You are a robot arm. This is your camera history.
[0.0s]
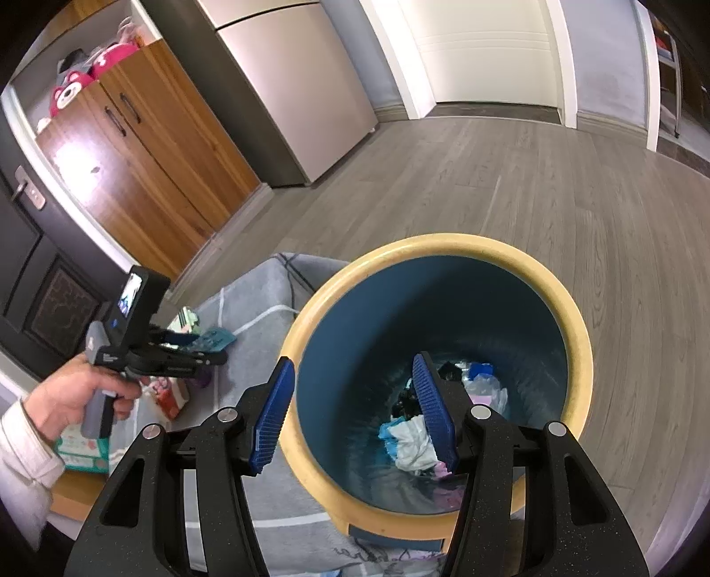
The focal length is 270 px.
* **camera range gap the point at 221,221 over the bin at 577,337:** 82.4 cm
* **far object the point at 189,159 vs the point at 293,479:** the point at 189,159
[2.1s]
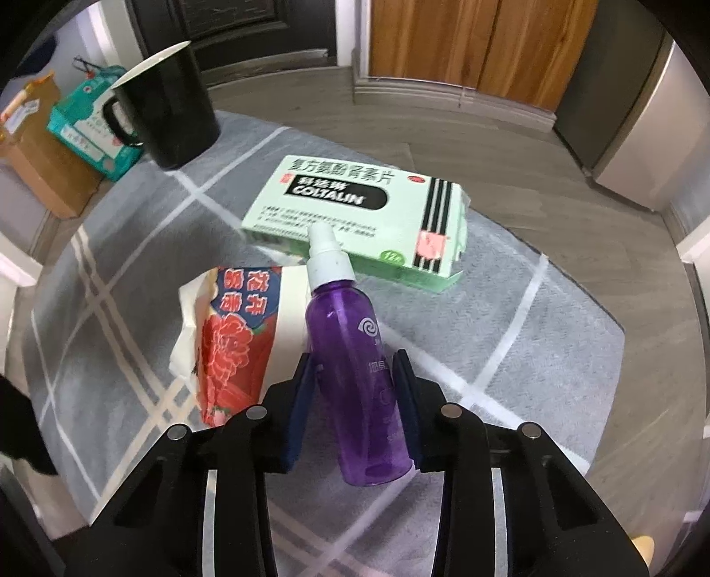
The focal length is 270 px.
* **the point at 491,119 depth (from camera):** 61.0 cm
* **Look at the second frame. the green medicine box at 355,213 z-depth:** 15.3 cm
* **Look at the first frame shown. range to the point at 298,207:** 96.5 cm
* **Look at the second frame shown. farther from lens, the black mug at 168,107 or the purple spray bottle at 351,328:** the black mug
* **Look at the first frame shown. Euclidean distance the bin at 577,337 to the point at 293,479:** 25.5 cm
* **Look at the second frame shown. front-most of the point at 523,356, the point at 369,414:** the point at 369,414
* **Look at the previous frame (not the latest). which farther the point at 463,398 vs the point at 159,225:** the point at 159,225
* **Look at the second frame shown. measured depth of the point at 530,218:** 46.7 cm
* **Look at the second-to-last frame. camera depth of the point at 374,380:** 36.3 cm
